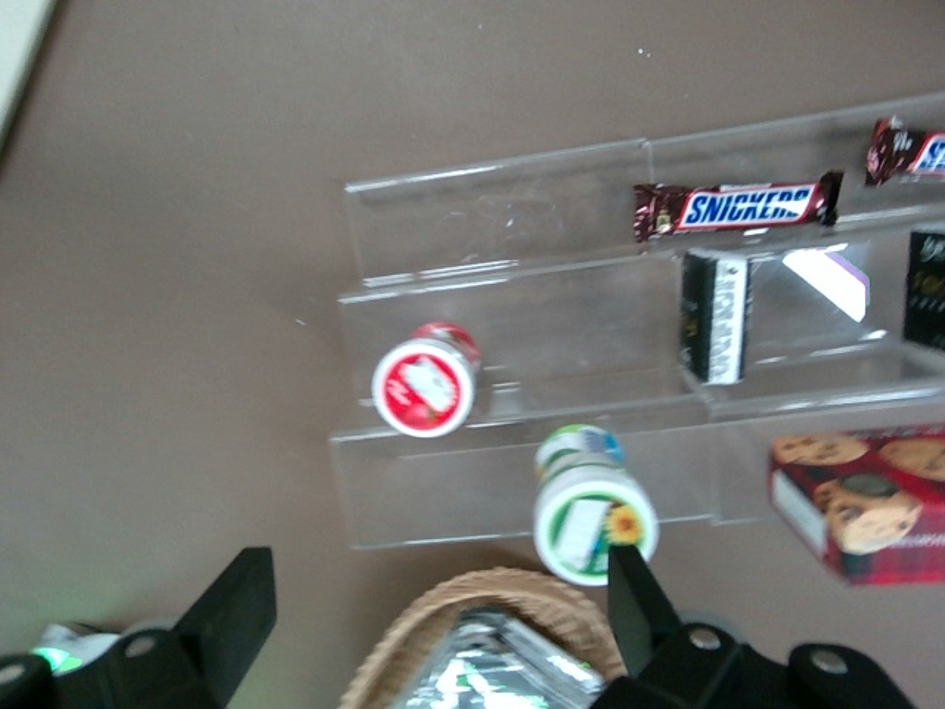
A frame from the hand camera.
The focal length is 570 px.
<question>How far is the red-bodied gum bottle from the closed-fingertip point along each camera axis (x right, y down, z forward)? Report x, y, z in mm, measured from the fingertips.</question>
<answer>(-19, -34, 162)</answer>
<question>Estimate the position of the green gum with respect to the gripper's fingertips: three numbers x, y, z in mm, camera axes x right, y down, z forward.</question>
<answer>(62, 17, 106)</answer>
